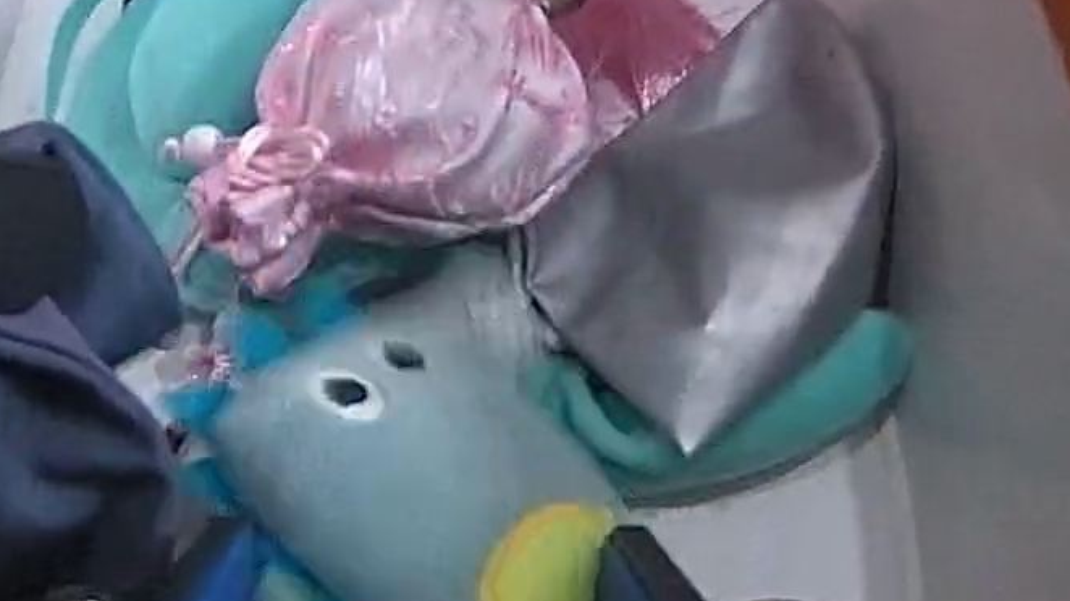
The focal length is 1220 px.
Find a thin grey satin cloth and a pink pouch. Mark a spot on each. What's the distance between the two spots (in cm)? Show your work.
Thin grey satin cloth: at (713, 246), depth ≈ 21.3 cm
Pink pouch: at (427, 107), depth ≈ 20.7 cm
Offset in the image plane ≈ 5.6 cm
Depth offset = 21.3 - 20.7 = 0.6 cm
Total distance = sqrt(offset in the image plane^2 + depth offset^2) = sqrt(5.6^2 + 0.6^2) = 5.6 cm
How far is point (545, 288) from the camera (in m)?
0.23
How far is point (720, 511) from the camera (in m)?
0.23
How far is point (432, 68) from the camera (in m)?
0.21
